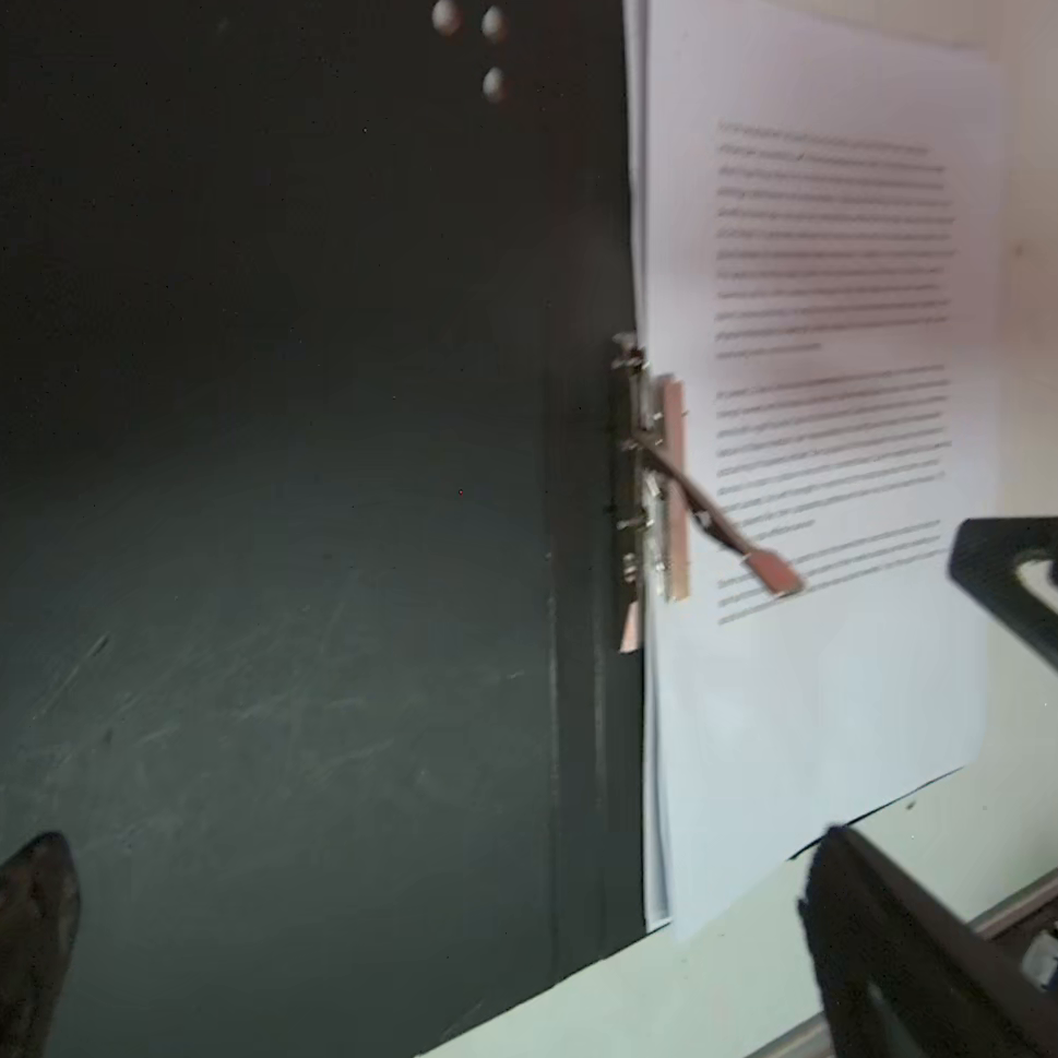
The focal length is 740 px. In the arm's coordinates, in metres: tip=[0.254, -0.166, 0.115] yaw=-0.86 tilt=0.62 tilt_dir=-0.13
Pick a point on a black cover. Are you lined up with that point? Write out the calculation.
Black cover: pixel (2, 307)
Where the gripper would land, going straight down: (231, 651)
Error right in the image ≈ -0.048 m
Error up in the image ≈ 0.077 m
Image right, in the arm's axes = (cos(yaw), sin(yaw)) = (cos(-0.86), sin(-0.86)) = (0.652, -0.758)
Image up, in the arm's axes = (-sin(yaw), cos(yaw)) = (0.758, 0.652)
Move = error right × image right + error up × image up = -0.048 × (0.652, -0.758) + 0.077 × (0.758, 0.652) = (0.027, 0.087) m
New position = tip + move = (0.254, -0.166) + (0.027, 0.087) = (0.281, -0.079) m
Length of the move = √(0.027² + 0.087²) = 0.091 m
Lined up (within 0.02 m)? 0.091 ≥ 0.02, so no
